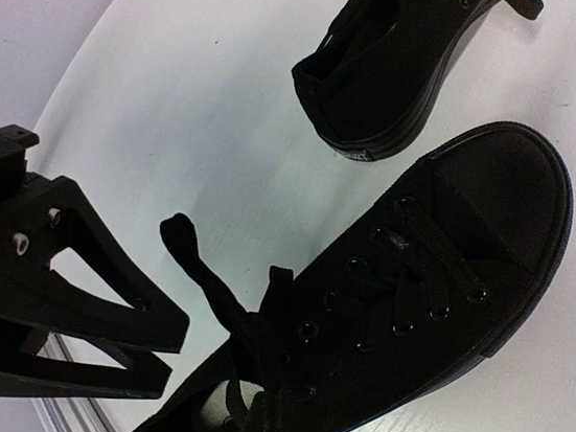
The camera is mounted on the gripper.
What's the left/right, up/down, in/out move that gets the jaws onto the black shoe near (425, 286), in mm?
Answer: 56 mm to the right, 8 mm up and 43 mm forward
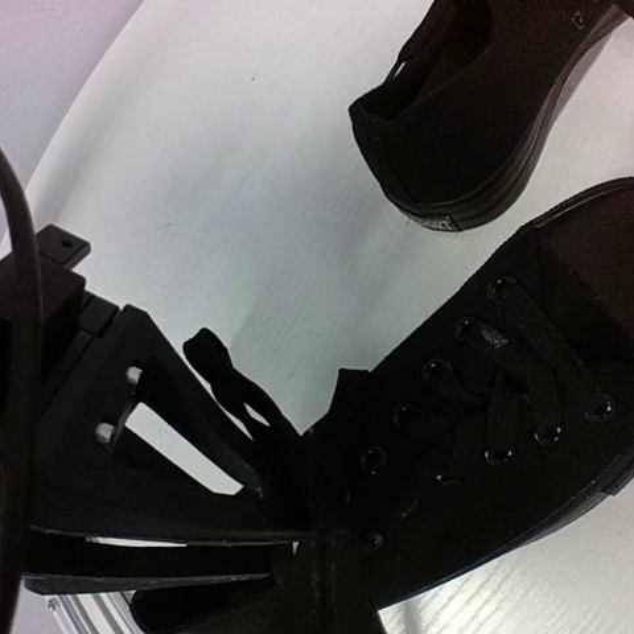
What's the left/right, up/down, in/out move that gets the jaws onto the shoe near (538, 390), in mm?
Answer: 57 mm to the right, 17 mm up and 35 mm forward
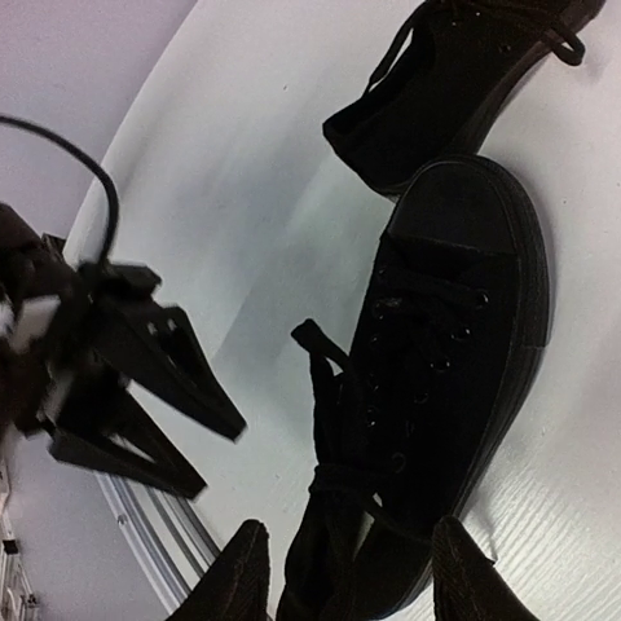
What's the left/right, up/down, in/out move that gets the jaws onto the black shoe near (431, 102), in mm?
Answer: 37 mm to the right, 90 mm up and 160 mm forward
